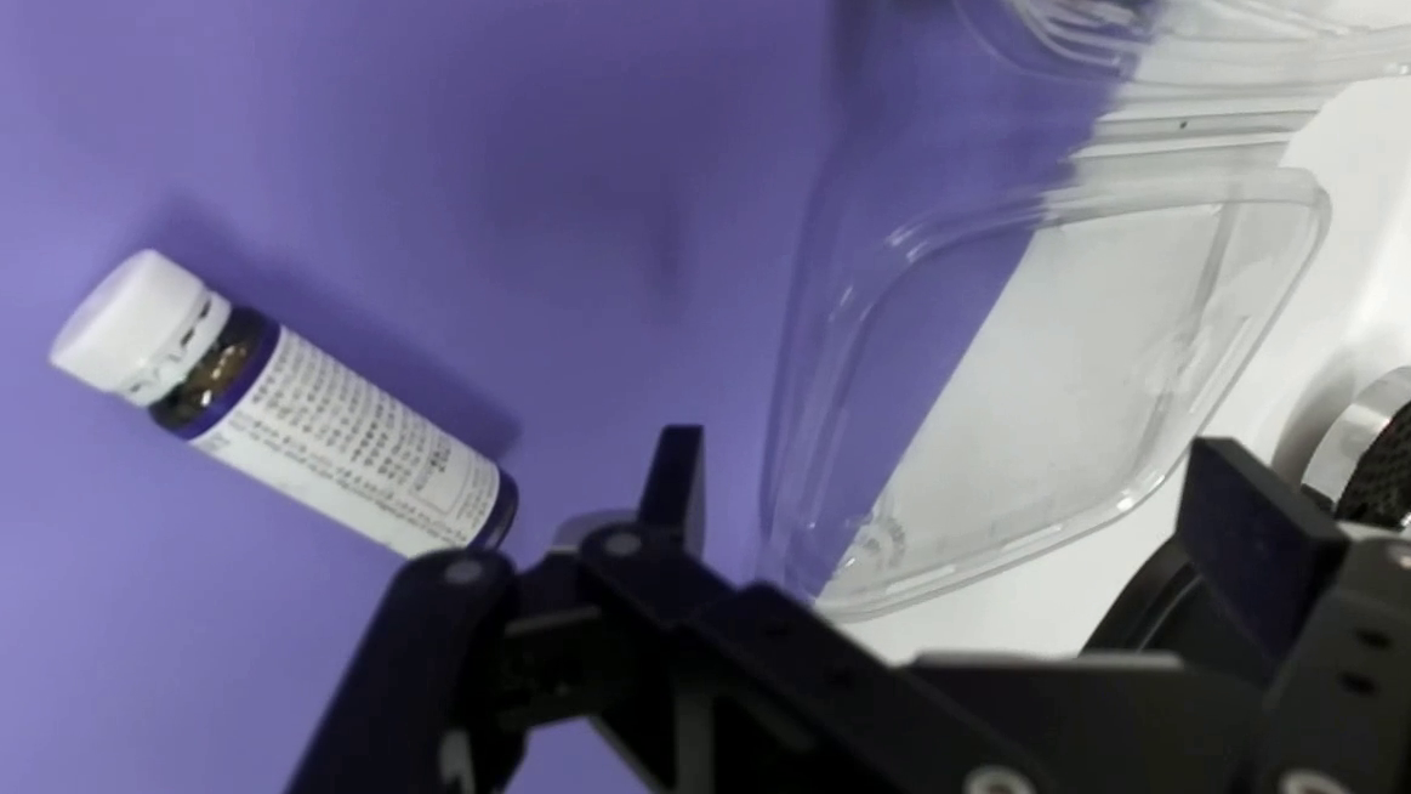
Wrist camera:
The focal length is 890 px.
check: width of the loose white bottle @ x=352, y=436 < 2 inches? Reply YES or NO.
YES
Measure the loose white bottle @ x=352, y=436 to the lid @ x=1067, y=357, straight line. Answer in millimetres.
215 millimetres
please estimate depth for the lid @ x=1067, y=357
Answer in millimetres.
289 millimetres
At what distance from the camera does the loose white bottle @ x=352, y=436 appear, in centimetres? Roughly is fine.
15 centimetres
